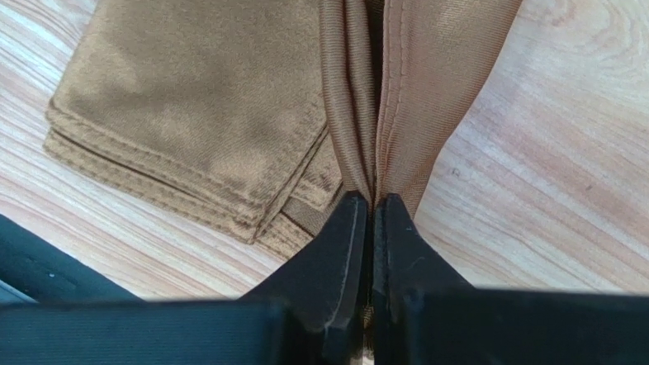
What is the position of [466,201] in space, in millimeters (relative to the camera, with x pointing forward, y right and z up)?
(182, 49, -6)

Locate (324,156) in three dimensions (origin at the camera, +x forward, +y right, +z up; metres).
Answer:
(0.180, 0.000, 0.009)

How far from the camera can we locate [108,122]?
0.181 meters

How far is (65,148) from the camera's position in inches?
7.35

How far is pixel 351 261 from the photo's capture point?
3.83 inches

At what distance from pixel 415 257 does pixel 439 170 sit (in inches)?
3.40

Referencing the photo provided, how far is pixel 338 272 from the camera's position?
0.302ft

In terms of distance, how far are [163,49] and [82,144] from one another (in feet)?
0.141

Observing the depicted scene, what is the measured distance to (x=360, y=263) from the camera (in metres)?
0.098

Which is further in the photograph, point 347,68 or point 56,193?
point 56,193

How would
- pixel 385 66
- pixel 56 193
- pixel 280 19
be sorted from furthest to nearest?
pixel 56 193 → pixel 280 19 → pixel 385 66

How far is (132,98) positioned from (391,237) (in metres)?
0.110

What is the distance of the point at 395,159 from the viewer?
146mm

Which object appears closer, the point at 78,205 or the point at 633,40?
the point at 633,40

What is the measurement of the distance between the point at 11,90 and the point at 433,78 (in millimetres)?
141

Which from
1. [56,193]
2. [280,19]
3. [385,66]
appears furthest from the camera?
[56,193]

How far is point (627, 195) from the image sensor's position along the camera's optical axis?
17.5 cm

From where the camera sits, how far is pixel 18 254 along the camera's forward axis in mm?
209

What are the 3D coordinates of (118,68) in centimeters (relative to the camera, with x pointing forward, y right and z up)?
(17.5, -6.6, 3.7)

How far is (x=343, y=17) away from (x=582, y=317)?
130 millimetres

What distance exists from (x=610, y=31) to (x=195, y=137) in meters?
0.140

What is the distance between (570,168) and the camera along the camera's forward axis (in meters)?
0.175
